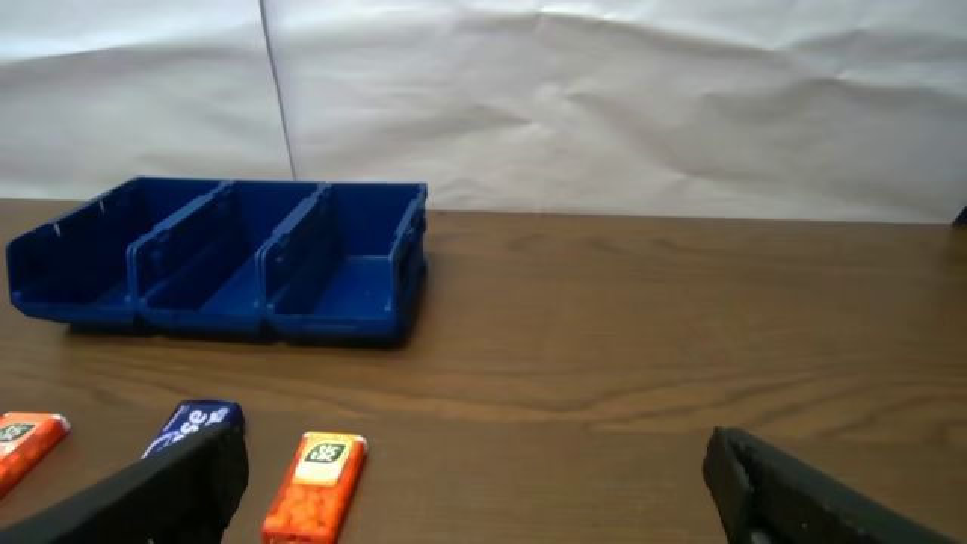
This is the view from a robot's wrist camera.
Turning the photo 90 degrees so its left edge becomes the bottom, would the blue pack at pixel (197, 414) be below or above the gripper?
below

Without any mirroring error, which side of the gripper does the blue pack show up on in the camera image, right or left?
left

